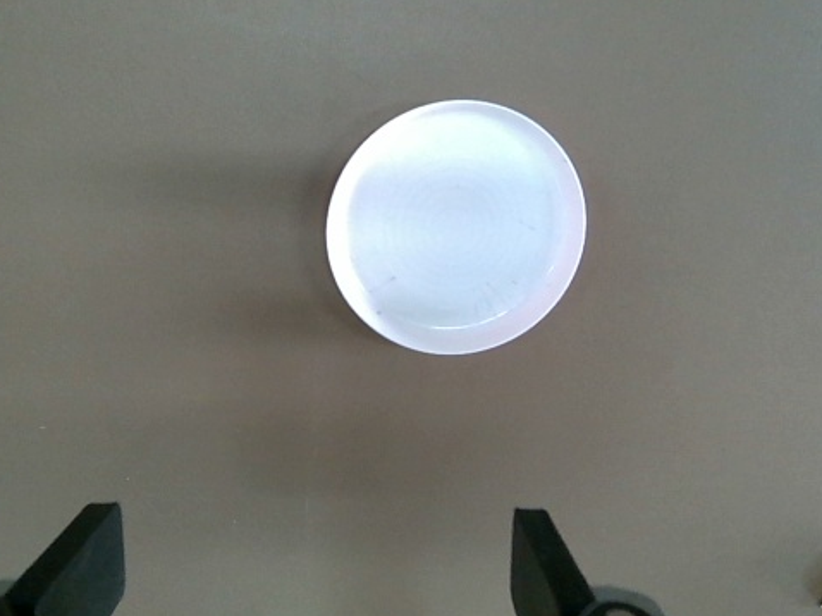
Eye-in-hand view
* **side shift to align with the pink plate at [456, 227]:** right by 7.8 cm
* **the pink plate at [456, 227] depth estimate:** 47.9 cm
